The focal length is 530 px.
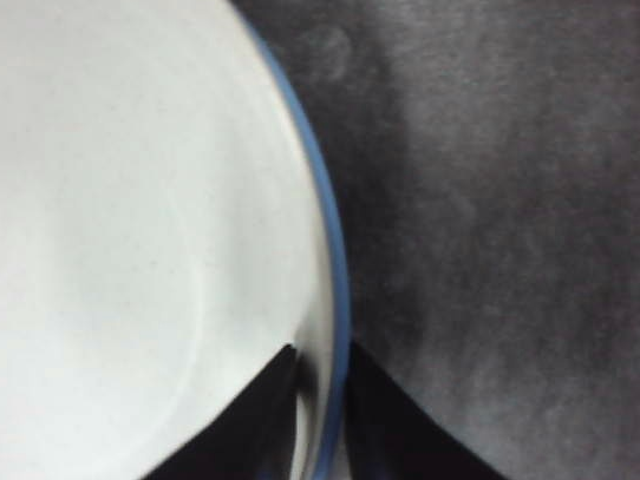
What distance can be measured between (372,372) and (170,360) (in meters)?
0.06

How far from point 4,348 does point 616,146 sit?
0.17m

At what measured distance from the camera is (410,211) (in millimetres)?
130

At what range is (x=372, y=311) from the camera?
0.13 metres

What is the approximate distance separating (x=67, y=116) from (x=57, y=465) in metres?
0.10

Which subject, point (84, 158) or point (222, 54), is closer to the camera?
point (222, 54)

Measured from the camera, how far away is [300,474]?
0.12 meters

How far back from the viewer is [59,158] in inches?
5.83

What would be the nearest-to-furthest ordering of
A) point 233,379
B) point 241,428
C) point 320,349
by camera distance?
point 241,428 → point 320,349 → point 233,379

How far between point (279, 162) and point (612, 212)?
75 millimetres

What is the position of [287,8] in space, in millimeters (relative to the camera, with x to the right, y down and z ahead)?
(-8, -60, 138)

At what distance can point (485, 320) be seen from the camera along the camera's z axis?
12.6 cm

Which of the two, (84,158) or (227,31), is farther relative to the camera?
(84,158)

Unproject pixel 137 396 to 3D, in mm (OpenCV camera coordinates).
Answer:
(-50, 43, 146)

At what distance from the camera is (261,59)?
0.12m

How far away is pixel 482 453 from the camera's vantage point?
0.13 m

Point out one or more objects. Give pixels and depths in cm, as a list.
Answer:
- white plate (84, 223): 14.8 cm

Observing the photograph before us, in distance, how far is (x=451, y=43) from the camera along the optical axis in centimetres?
12.6
